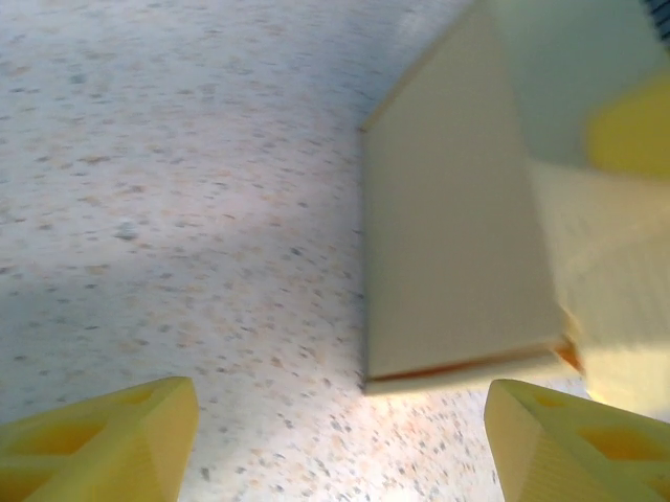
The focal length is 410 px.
<question>For alignment with the paper box @ column 450, row 261, what lateral step should the arm take?
A: right 4.0 centimeters
B: left 4.0 centimeters</question>
<answer>A</answer>
<question>Is the paper box @ column 450, row 261 still farther away than 3 centimeters along the line the tool tip is pointing?
A: Yes
B: No</question>
<answer>A</answer>
